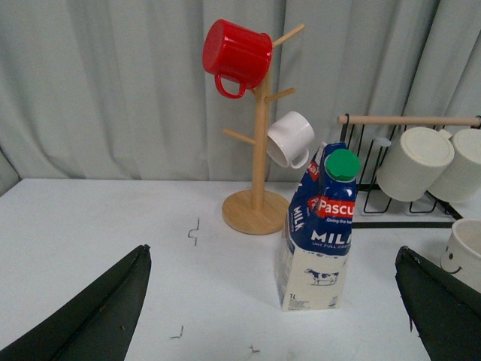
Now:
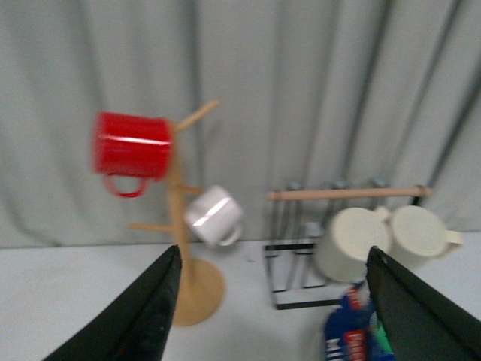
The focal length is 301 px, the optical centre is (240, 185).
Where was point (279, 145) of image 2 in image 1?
[347, 79]
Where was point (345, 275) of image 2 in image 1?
[409, 192]
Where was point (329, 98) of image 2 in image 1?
[397, 30]
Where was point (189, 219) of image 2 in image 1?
[271, 136]
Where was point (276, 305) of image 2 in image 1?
hidden
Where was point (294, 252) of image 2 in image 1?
hidden
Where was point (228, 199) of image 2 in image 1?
[304, 122]
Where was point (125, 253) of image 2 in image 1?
[197, 186]
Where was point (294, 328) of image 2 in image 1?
[358, 241]
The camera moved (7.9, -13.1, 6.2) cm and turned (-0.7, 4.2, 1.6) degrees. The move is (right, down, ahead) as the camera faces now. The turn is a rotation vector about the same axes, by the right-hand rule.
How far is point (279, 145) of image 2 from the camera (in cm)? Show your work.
Match in image 1: (347, 79)
Lens distortion: small
Without the rotation = (347, 79) rotated by (0.7, -4.2, -1.6) degrees = (320, 75)
Disparity in y = 75 - 145 = -70 px
Pixels from centre = 75 - 185 = -110 px
Depth = (focal length × move down - pixels from centre × move ahead) / disparity = (301 × (-13.1) - (-110) × 6.2) / (-70) = (-3943.1 - (-682)) / (-70) = -3261.1 / (-70) = 46.6 cm
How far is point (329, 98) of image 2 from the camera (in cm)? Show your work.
Match in image 1: (397, 30)
Lens distortion: small
Without the rotation = (397, 30) rotated by (0.7, -4.2, -1.6) degrees = (367, 27)
Disparity in y = 27 - 98 = -71 px
Pixels from centre = 27 - 185 = -158 px
Depth = (focal length × move down - pixels from centre × move ahead) / disparity = (301 × (-13.1) - (-158) × 6.2) / (-71) = (-3943.1 - (-979.6)) / (-71) = -2963.5 / (-71) = 41.7 cm
